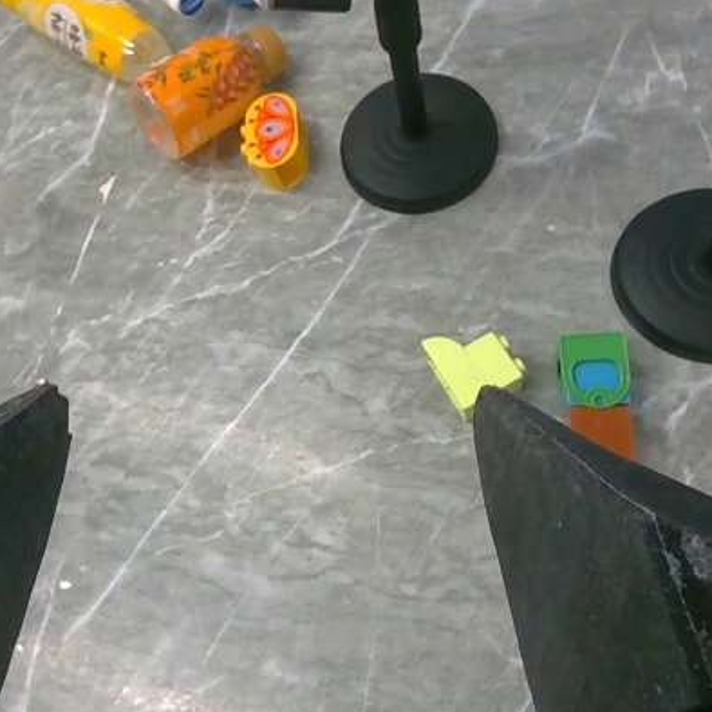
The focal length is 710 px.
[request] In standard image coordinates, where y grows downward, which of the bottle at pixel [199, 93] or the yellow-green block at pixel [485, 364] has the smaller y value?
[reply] the bottle
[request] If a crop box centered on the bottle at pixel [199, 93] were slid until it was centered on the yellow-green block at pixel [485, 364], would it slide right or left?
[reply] right
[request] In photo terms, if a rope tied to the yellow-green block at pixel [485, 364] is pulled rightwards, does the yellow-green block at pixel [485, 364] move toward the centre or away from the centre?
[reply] away from the centre
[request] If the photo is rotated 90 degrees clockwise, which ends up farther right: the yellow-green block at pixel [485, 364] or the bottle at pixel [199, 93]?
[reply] the bottle
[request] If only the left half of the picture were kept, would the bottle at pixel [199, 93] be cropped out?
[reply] no
